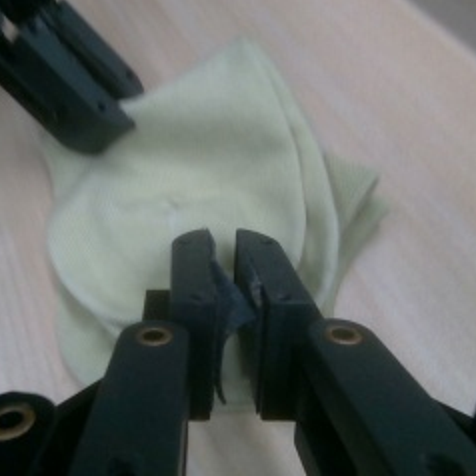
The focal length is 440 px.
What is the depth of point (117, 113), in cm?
12.8
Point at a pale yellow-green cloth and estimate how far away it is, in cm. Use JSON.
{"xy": [219, 167], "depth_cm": 12.2}
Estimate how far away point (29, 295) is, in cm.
13.8
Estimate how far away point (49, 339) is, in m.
0.131
